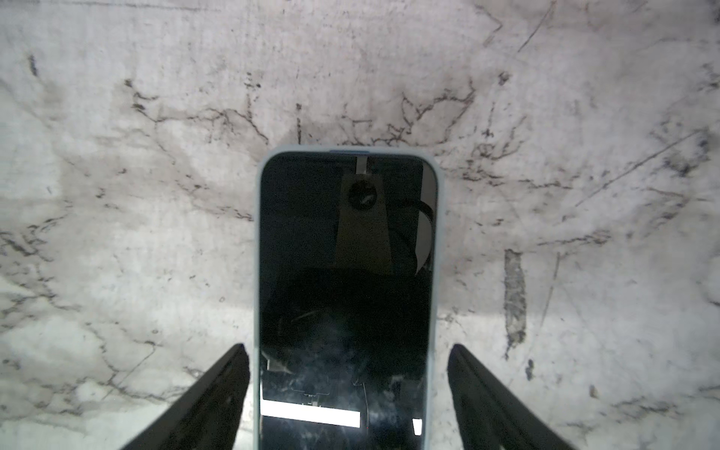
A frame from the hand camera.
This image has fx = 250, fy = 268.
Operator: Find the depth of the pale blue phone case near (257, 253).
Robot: approximately 103mm
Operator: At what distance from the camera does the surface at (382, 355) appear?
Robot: approximately 104mm
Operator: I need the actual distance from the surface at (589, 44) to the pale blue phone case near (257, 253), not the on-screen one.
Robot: approximately 160mm
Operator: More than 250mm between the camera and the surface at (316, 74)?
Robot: nope
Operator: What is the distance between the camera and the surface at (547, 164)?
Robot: approximately 108mm
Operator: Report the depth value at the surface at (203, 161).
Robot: approximately 110mm
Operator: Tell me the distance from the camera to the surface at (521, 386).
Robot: approximately 115mm
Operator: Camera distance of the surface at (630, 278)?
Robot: approximately 111mm
